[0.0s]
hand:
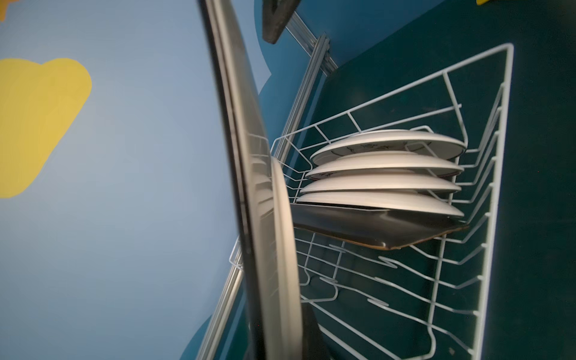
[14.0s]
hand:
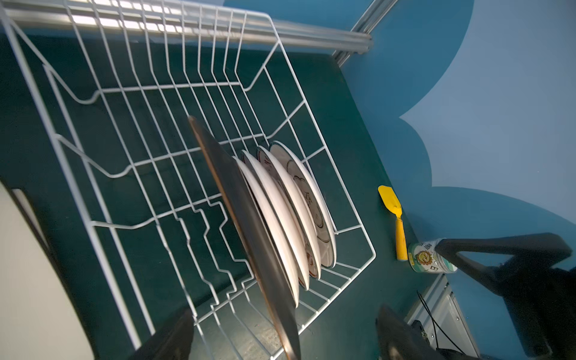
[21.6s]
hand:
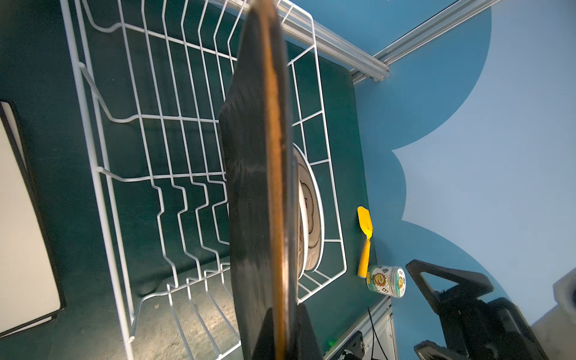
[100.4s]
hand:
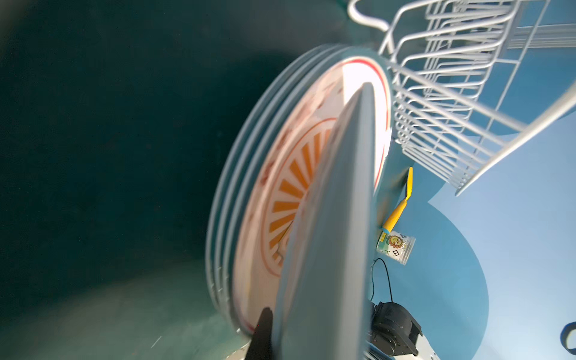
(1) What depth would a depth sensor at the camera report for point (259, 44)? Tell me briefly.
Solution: It's roughly 3.7 inches from the lens.
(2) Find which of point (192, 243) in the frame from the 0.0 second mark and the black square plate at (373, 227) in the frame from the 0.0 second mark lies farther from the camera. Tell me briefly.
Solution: Point (192, 243) in the frame from the 0.0 second mark is further away.
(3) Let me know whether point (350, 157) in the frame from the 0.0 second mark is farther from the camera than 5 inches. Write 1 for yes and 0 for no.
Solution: 1
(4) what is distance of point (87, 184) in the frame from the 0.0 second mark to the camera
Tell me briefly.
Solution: Approximately 15.1 inches.
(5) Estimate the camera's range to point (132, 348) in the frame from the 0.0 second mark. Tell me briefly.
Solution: About 17.0 inches.
